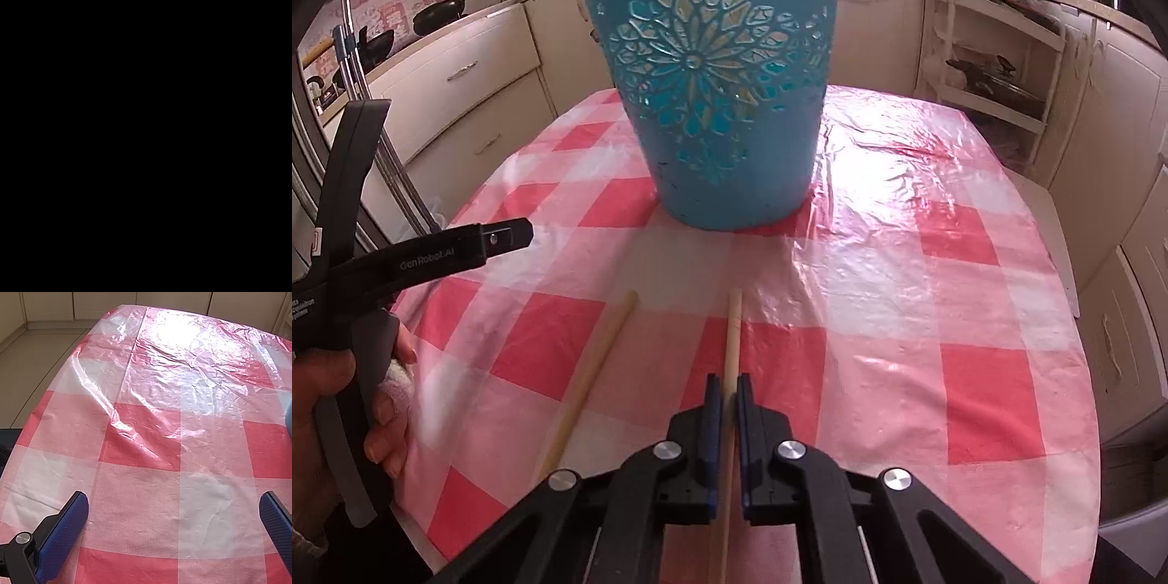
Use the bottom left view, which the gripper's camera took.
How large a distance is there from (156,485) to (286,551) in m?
0.085

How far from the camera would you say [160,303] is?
3.051 feet

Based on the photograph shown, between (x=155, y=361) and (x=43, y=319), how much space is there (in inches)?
49.81

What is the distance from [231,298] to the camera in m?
0.815

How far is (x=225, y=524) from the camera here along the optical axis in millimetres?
117

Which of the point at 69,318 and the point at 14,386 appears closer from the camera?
the point at 14,386

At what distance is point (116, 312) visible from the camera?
287 mm

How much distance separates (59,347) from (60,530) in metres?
1.140

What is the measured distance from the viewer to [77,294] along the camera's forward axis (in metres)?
0.937

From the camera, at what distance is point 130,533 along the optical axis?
113 mm

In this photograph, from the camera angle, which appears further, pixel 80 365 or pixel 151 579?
pixel 80 365

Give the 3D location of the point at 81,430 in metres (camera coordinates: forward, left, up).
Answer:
(0.154, 0.048, 0.006)

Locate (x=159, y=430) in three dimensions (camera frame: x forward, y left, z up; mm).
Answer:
(160, -10, 6)

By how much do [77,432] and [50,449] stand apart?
2.4 centimetres

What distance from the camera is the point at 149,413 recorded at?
169 mm

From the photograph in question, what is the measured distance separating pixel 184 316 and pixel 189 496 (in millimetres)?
287

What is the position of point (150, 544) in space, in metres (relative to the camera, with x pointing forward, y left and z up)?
(0.110, -0.001, -0.060)

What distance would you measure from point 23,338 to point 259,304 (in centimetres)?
136.2

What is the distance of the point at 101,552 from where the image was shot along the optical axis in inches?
4.13

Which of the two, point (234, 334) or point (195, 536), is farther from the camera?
point (234, 334)

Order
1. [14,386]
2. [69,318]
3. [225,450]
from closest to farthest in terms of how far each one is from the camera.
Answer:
1. [225,450]
2. [14,386]
3. [69,318]

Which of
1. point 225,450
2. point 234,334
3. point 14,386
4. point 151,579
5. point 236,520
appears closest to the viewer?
point 151,579

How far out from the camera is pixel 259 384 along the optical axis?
0.207 meters
